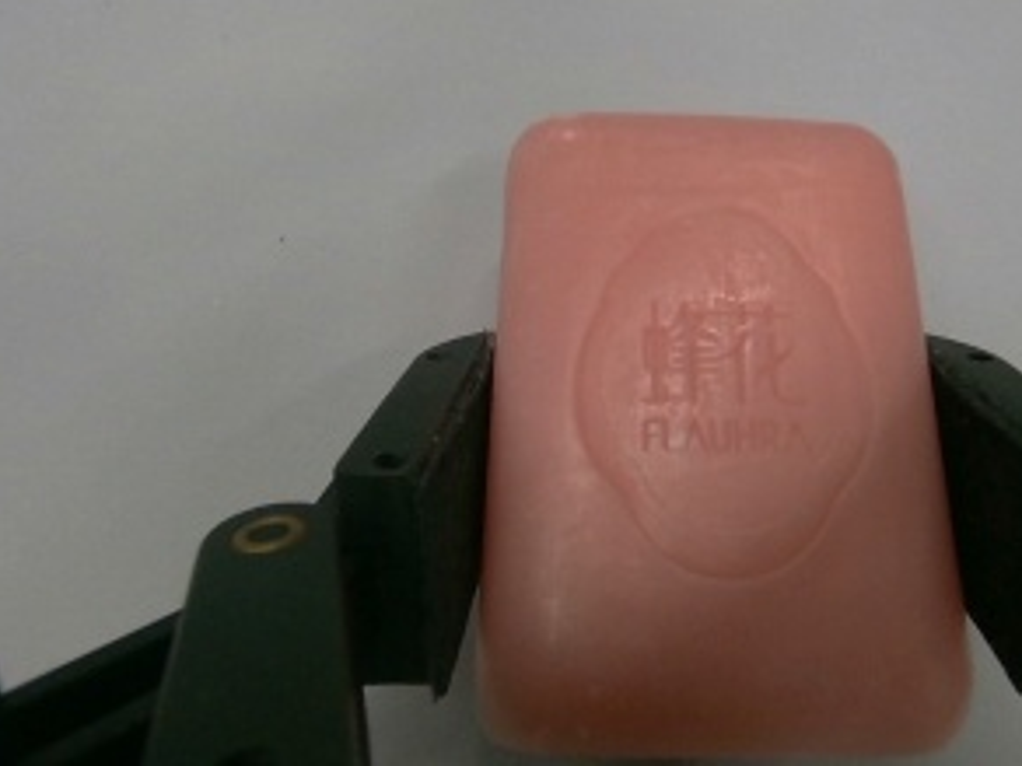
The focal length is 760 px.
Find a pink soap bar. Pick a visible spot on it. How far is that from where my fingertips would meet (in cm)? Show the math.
Where the fingertips would meet: at (684, 397), depth ≈ 11.4 cm
Pink soap bar: at (726, 613), depth ≈ 7.3 cm
Forward = object depth − fingertip depth = 7.3 − 11.4 = -4.1 cm
Right of the fingertips ≈ 0.1 cm
Down from the fingertips ≈ 1.8 cm
Total distance = √(forward² + right² + down²) = √((-4.1)² + 0.1² + 1.8²) = 4.5 cm
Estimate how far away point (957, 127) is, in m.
0.134
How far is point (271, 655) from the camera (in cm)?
5.2
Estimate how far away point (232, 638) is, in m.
0.054
